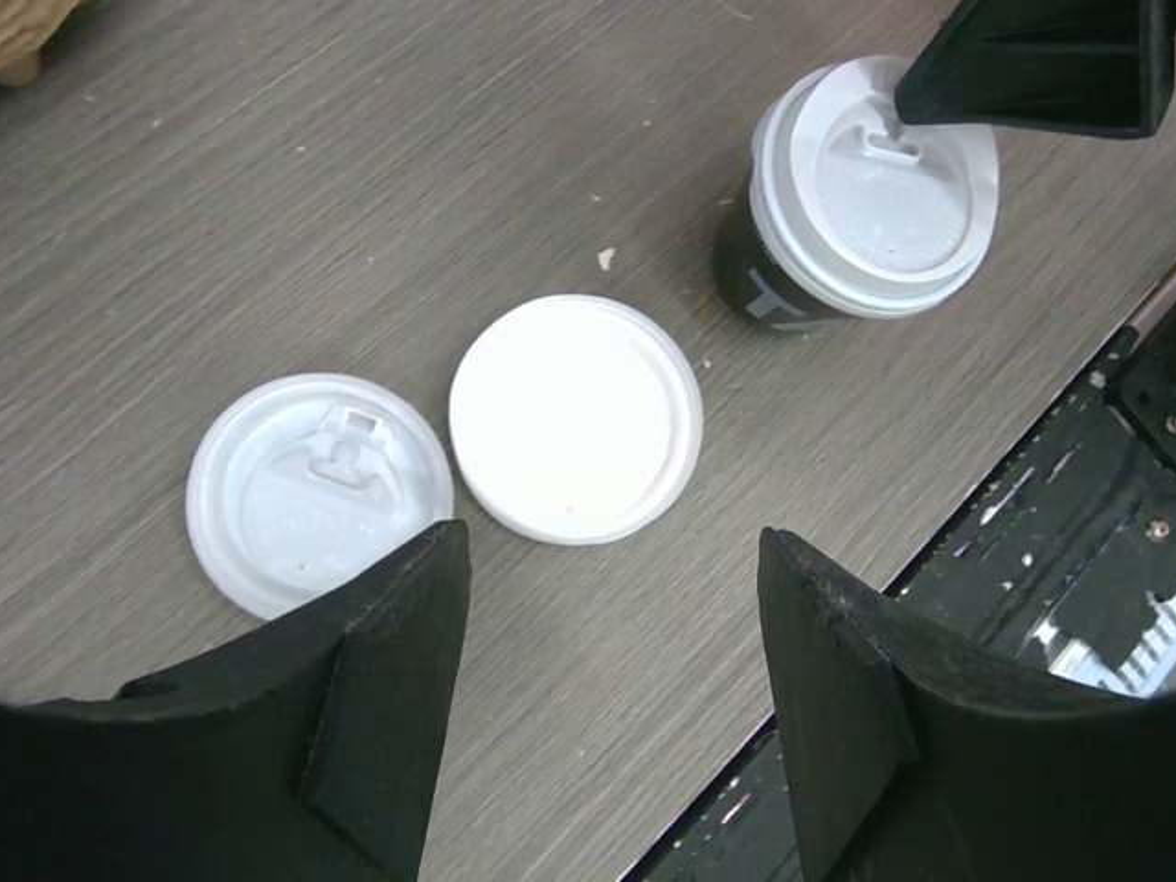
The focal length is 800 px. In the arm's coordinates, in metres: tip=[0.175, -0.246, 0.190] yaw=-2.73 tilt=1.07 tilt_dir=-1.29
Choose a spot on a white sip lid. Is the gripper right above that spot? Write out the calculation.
White sip lid: pixel (875, 188)
Where the gripper would land: (515, 570)
Offset right in the image ≈ 0.106 m
Offset up in the image ≈ 0.122 m
Image right, in the arm's axes = (cos(yaw), sin(yaw)) = (cos(-2.73), sin(-2.73)) = (-0.916, -0.400)
Image up, in the arm's axes = (-sin(yaw), cos(yaw)) = (0.400, -0.916)
Move = offset right · image right + offset up · image up = 0.106 · (-0.916, -0.400) + 0.122 · (0.400, -0.916) = (-0.048, -0.154) m
Target = tip + move = (0.175, -0.246) + (-0.048, -0.154) = (0.127, -0.400) m
Distance to move = √((-0.048)² + (-0.154)²) = 0.161 m
Lined up (within 0.02 m)? 0.161 ≥ 0.02, so no
